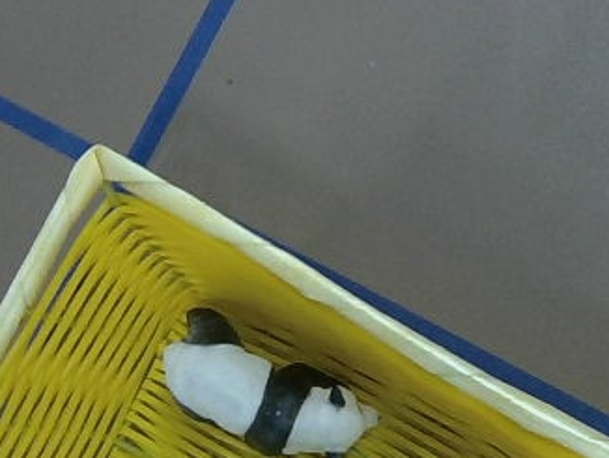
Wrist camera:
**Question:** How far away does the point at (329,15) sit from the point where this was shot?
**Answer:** 37.7 centimetres

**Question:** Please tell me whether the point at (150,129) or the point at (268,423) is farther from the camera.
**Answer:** the point at (150,129)

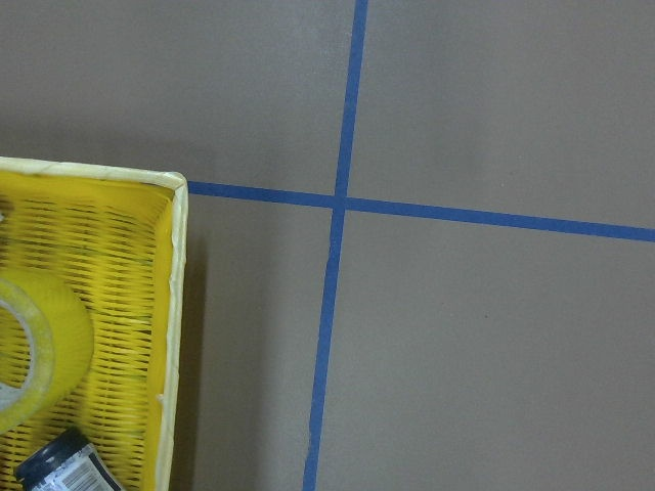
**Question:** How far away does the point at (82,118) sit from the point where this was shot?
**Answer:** 38.0 centimetres

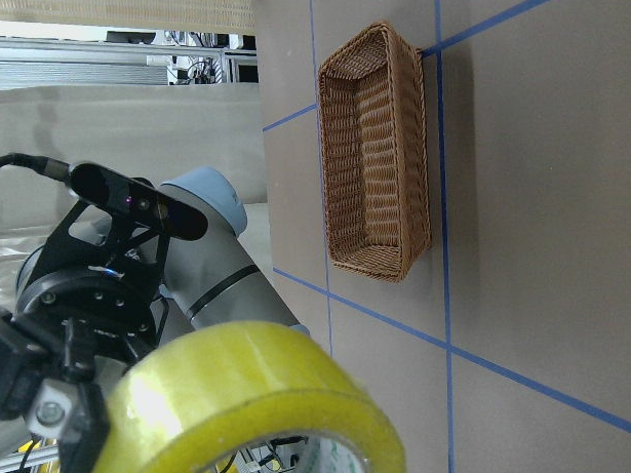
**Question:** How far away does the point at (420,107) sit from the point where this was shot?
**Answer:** 63.8 centimetres

